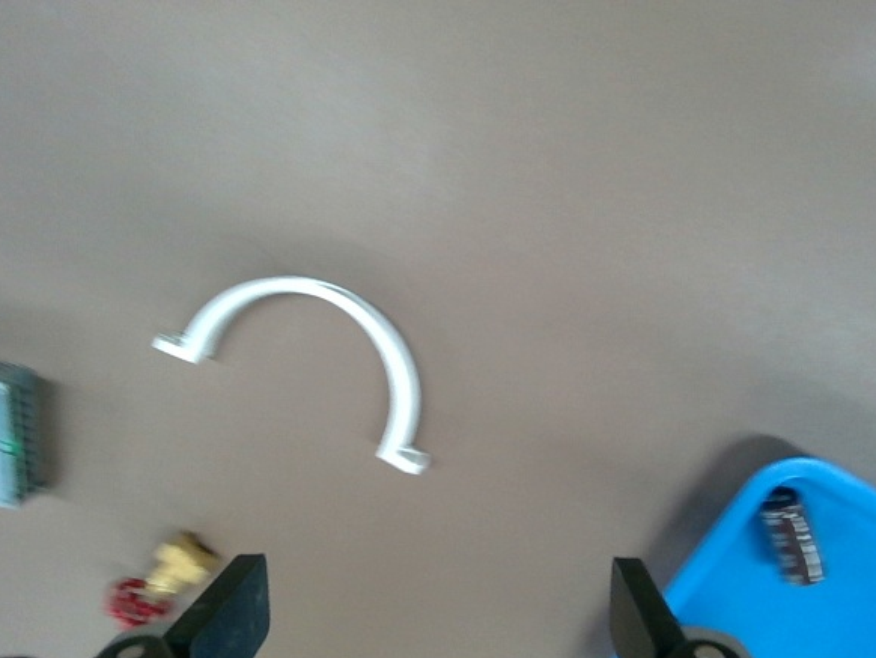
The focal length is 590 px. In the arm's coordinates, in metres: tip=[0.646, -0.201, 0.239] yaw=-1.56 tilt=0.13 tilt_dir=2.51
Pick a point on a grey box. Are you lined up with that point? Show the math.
Grey box: pixel (18, 438)
Where the gripper would land: (489, 387)
Offset right in the image ≈ -0.343 m
Offset up in the image ≈ -0.032 m
Image right, in the arm's axes = (cos(yaw), sin(yaw)) = (cos(-1.56), sin(-1.56)) = (0.011, -1.000)
Image up, in the arm's axes = (-sin(yaw), cos(yaw)) = (1.000, 0.011)
Move = offset right * image right + offset up * image up = -0.343 * (0.011, -1.000) + (-0.032) * (1.000, 0.011) = (-0.036, 0.343) m
New position = tip + move = (0.646, -0.201) + (-0.036, 0.343) = (0.610, 0.142) m
Length of the move = sqrt((-0.036)^2 + 0.343^2) = 0.345 m
Lined up (within 0.02 m)? 0.345 >= 0.02, so no
